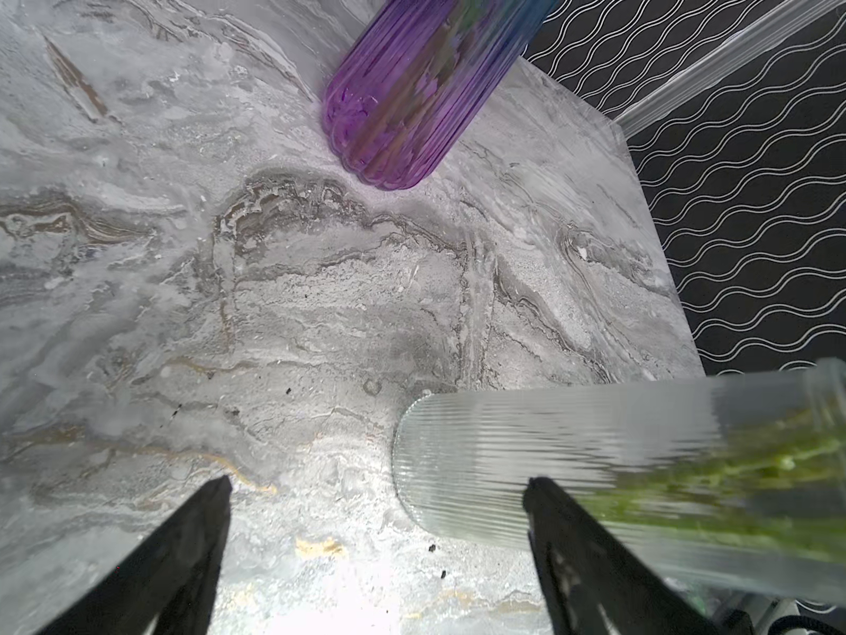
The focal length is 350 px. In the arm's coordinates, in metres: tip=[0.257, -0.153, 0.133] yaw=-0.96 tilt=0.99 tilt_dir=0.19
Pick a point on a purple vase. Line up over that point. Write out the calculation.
Purple vase: at (434, 54)
Going straight down, the gripper lands at: (257, 483)
Offset right in the image ≈ 0.047 m
Offset up in the image ≈ 0.215 m
Image right, in the arm's axes = (cos(yaw), sin(yaw)) = (cos(-0.96), sin(-0.96)) = (0.574, -0.819)
Image up, in the arm's axes = (-sin(yaw), cos(yaw)) = (0.819, 0.574)
Move = offset right · image right + offset up · image up = 0.047 · (0.574, -0.819) + 0.215 · (0.819, 0.574) = (0.203, 0.085) m
New position = tip + move = (0.257, -0.153) + (0.203, 0.085) = (0.460, -0.068) m
Distance to move = √(0.203² + 0.085²) = 0.220 m
Lined up to begin with (within 0.02 m)? 0.220 ≥ 0.02, so no
